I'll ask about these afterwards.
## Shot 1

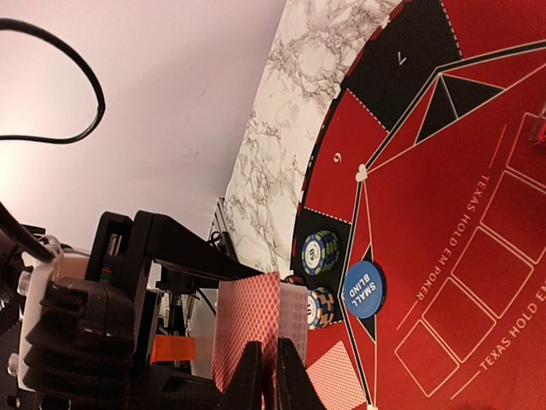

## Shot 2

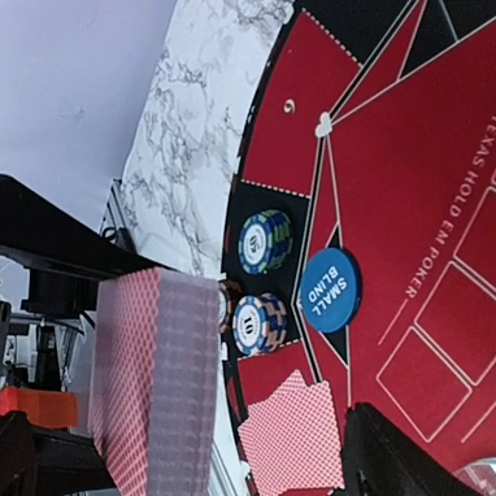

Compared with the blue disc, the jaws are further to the left in the image.
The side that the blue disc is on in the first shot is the right.
